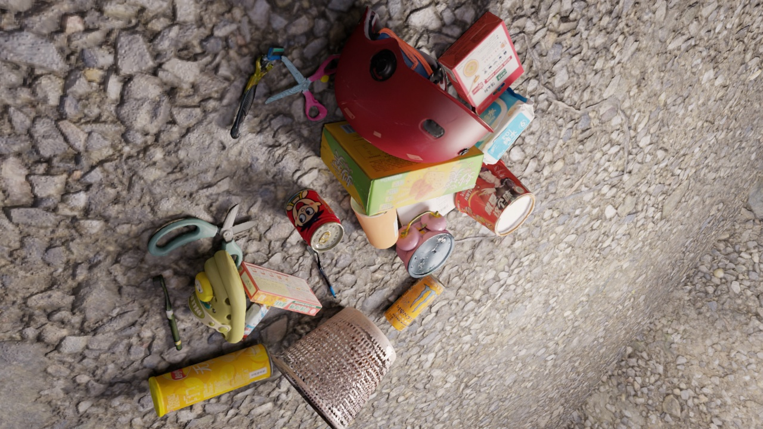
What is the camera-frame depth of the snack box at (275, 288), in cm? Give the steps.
Edge pixels: (241, 279), (320, 302)
Actual size across the view ≈ 14.5 cm
Size in pixels = √((320 - 241)² + (302 - 279)²) = 82 px
Focal length ≈ 550 px
Distance = focal length × actual size / size in pixels = 550 × 14.5 / 82 = 97.3 cm
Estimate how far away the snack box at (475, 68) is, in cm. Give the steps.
Edge pixels: (455, 89), (510, 37)
Actual size across the view ≈ 12.6 cm
Size in pixels = √((510 - 455)² + (89 - 37)²) = 76 px
Distance = focal length × actual size / size in pixels = 550 × 12.6 / 76 = 91.2 cm
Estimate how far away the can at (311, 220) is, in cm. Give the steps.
Edge pixels: (294, 194), (334, 247)
Actual size across the view ≈ 10.8 cm
Size in pixels = √((334 - 294)² + (247 - 194)²) = 66 px
Distance = focal length × actual size / size in pixels = 550 × 10.8 / 66 = 90.0 cm
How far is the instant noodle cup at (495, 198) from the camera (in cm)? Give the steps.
Edge pixels: (481, 167), (531, 213)
Actual size across the view ≈ 13.9 cm
Size in pixels = √((531 - 481)² + (213 - 167)²) = 68 px
Distance = focal length × actual size / size in pixels = 550 × 13.9 / 68 = 112.4 cm
